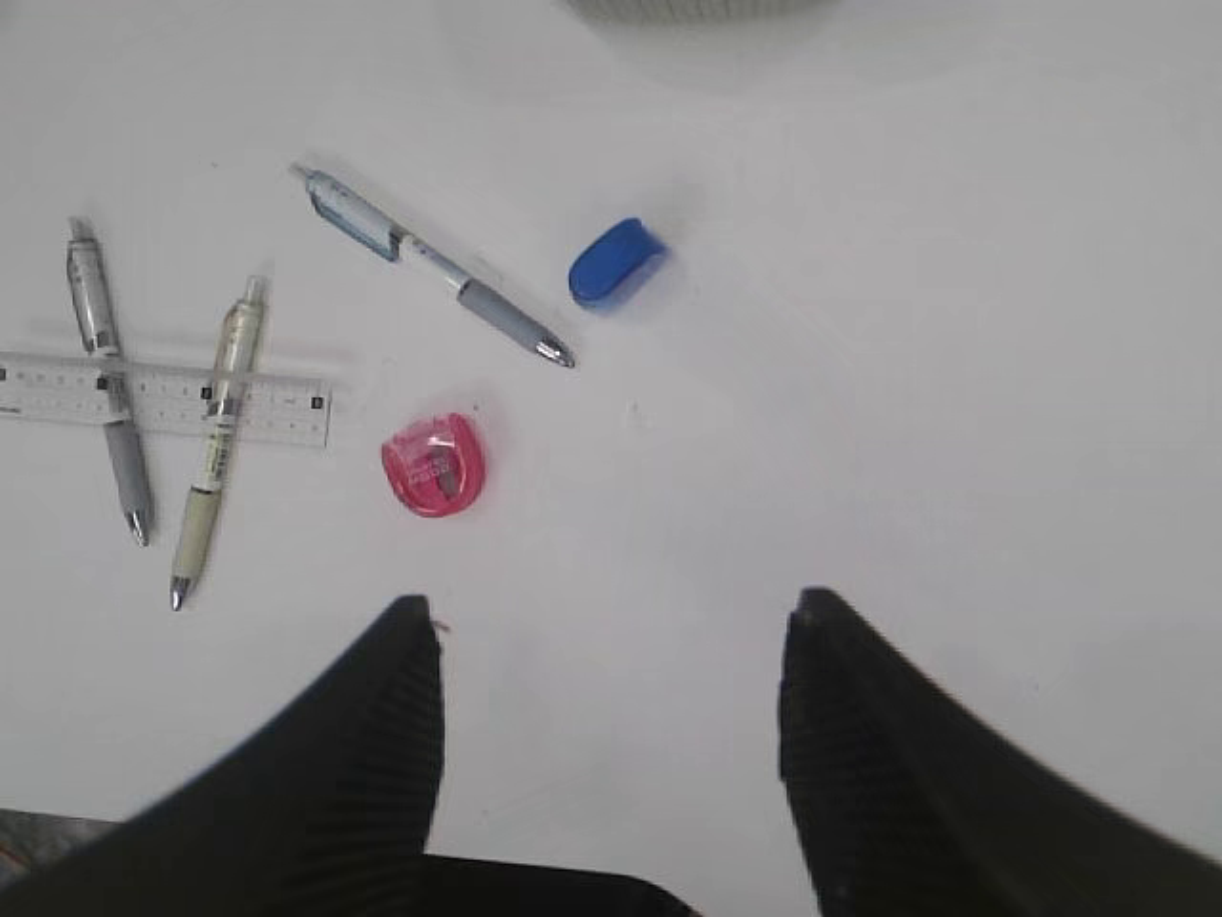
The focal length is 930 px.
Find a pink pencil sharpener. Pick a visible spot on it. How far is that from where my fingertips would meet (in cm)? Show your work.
Where the fingertips would meet: pixel (605, 620), depth ≈ 12.1 cm
Pink pencil sharpener: pixel (434, 457), depth ≈ 38.3 cm
Ahead = object depth - fingertip depth = 38.3 - 12.1 = 26.2 cm
Right of the fingertips ≈ -7.3 cm
Down from the fingertips ≈ -1.1 cm
Straight-line distance = √(ahead² + right² + down²) = √(26.2² + (-7.3)² + (-1.1)²) = 27.2 cm
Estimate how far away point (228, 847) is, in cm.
6.8
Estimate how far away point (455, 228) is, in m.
0.397
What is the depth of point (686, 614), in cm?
38.1
